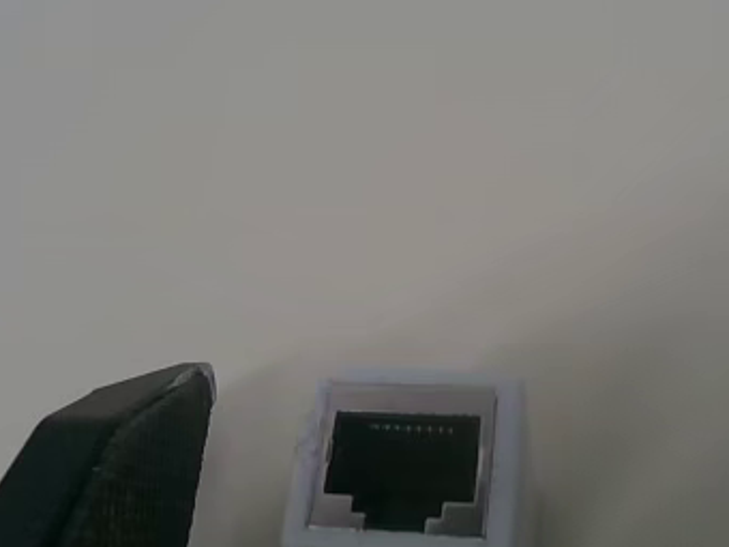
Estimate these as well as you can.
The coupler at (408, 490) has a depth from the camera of 8.3cm.
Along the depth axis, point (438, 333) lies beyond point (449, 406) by 2.7cm.
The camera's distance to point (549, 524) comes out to 9.6cm.
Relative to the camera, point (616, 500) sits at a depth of 9.6cm.
